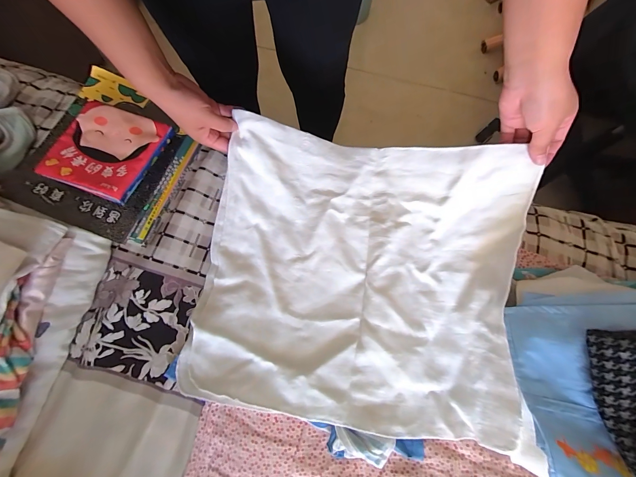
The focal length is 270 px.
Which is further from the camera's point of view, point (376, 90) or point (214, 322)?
point (376, 90)

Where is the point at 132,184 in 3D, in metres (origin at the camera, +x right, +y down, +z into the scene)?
(-0.266, -0.077, 0.386)

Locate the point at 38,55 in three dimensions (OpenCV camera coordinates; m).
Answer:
(-0.888, -0.580, 0.853)

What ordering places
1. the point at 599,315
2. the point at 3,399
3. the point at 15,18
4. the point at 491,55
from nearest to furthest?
the point at 599,315, the point at 3,399, the point at 15,18, the point at 491,55

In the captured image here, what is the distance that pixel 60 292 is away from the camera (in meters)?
0.361

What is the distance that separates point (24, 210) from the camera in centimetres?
38.0

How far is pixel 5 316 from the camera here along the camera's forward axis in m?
0.317

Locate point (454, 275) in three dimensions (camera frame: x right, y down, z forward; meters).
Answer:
(0.198, 0.054, 0.391)

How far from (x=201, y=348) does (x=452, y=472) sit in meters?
0.359

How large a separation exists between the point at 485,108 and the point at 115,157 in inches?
50.69

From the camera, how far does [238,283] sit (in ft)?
1.277

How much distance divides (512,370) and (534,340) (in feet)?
0.157

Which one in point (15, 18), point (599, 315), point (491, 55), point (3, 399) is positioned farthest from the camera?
point (491, 55)

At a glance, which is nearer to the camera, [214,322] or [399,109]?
[214,322]

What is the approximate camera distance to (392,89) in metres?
1.196

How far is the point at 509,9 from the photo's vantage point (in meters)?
0.270

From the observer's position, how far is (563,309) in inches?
11.48

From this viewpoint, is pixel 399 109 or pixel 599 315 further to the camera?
pixel 399 109

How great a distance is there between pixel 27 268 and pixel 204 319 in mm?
216

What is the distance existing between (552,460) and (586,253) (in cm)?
32.0

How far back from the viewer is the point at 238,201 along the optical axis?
40.8 centimetres

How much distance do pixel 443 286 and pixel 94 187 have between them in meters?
0.508

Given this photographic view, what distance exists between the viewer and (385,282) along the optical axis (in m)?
0.381
